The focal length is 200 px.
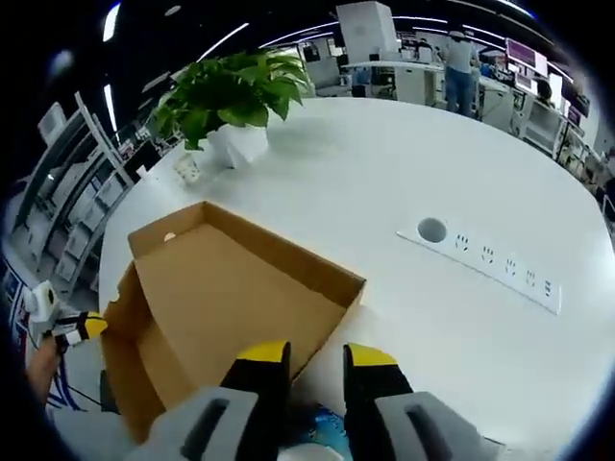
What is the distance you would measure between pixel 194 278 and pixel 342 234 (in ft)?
0.636

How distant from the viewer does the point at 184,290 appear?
18.4 cm

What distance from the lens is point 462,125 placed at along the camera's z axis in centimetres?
39.9

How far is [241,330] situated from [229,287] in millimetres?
56

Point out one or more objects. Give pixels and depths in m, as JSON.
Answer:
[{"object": "box", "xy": [222, 298], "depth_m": 0.184}, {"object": "socket strip", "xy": [490, 259], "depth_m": 0.191}]

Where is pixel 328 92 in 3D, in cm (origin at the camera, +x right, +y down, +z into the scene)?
(18.2, -248.3, 251.3)

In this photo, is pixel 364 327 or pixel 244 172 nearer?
pixel 364 327

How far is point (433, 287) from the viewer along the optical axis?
19.8 centimetres

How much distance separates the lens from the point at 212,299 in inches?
7.15

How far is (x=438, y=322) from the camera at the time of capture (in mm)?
175

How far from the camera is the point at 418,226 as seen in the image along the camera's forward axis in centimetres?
24.8

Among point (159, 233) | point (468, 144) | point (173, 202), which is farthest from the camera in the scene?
point (173, 202)

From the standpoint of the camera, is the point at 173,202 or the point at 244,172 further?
the point at 173,202

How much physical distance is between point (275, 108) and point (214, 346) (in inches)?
18.16

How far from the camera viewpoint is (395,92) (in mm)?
2701

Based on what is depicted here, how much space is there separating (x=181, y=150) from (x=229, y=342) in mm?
1242

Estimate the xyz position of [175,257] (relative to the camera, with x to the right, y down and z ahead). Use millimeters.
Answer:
(-191, 12, 227)

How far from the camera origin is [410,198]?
278 millimetres
